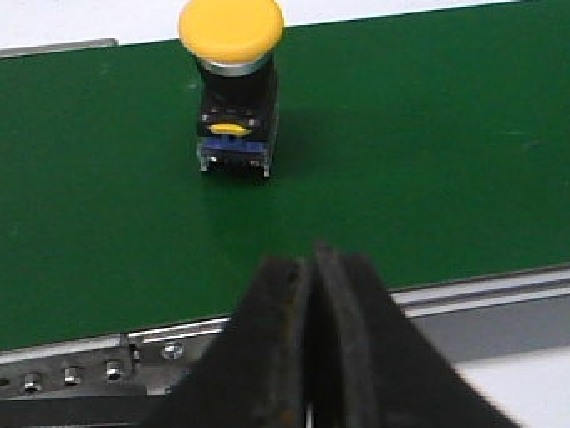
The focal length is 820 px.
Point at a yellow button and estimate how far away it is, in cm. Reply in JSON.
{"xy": [233, 24], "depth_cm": 28.3}
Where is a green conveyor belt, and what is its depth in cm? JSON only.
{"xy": [460, 142], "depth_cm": 35.2}
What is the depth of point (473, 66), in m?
0.383
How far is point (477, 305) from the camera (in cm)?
31.9
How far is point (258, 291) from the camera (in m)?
0.105
